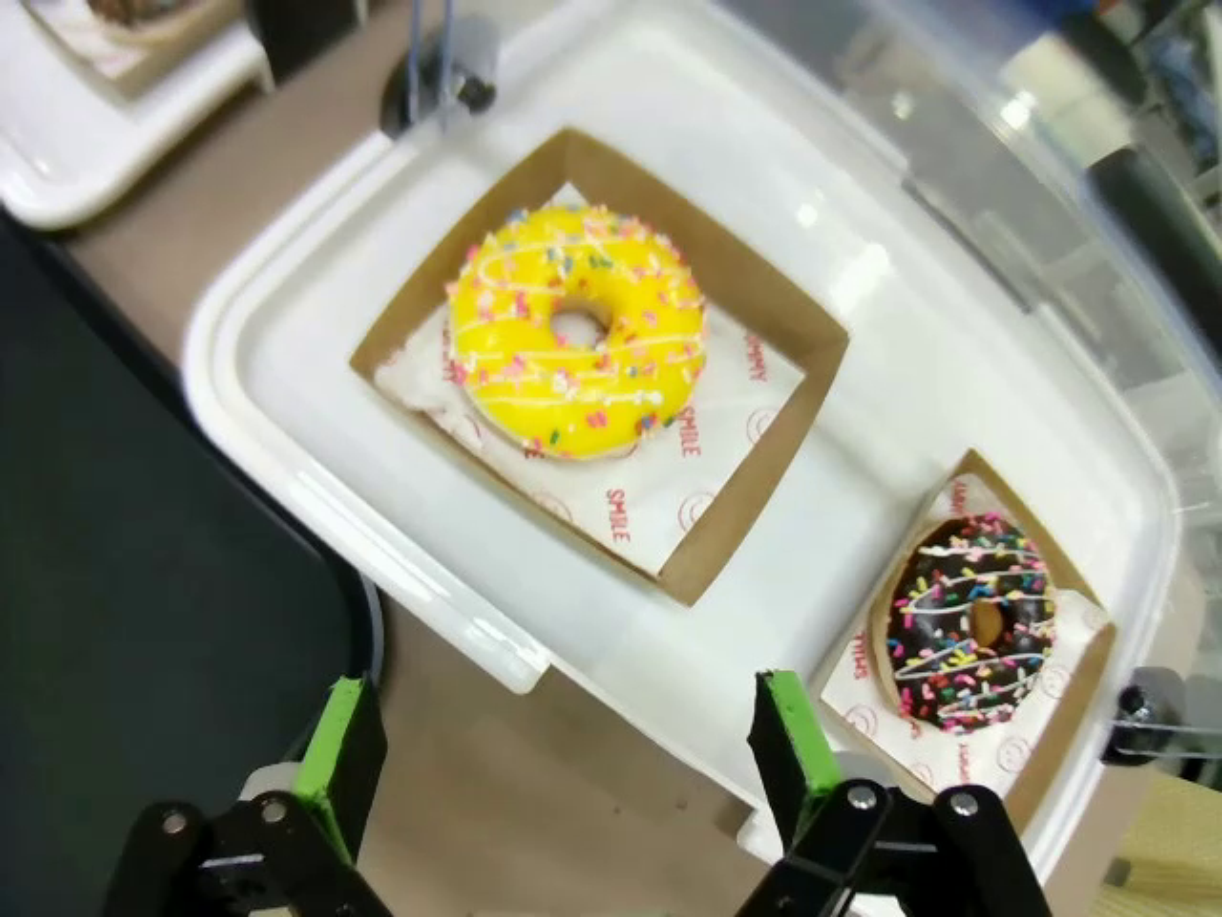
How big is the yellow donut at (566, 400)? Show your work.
Actual span ≈ 8.9 cm
Edge pixels: (451, 332), (703, 332)
Span in pixels = 703 − 451 = 252 px
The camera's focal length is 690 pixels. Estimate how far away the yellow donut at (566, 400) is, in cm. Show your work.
Depth = focal length × actual span ÷ span in pixels = 690 × 8.9 ÷ 252 = 24.4 cm
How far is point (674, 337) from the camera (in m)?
0.236
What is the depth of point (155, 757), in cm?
21.3
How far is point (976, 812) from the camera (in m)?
0.081
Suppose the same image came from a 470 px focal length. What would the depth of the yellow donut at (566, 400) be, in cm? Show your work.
Depth = focal length × actual span ÷ span in pixels = 470 × 8.9 ÷ 252 = 16.6 cm
